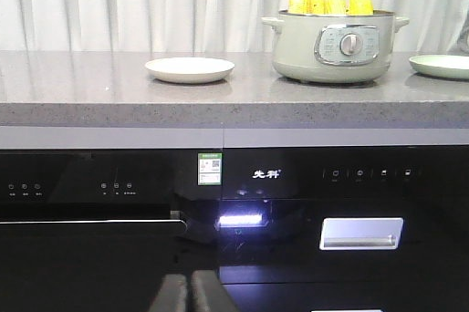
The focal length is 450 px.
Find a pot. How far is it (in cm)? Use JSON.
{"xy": [320, 48], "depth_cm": 86.5}
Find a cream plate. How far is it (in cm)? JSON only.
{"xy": [186, 74], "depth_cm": 90.4}
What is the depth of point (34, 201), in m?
0.876
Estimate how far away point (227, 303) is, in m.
0.097
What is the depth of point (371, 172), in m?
0.874
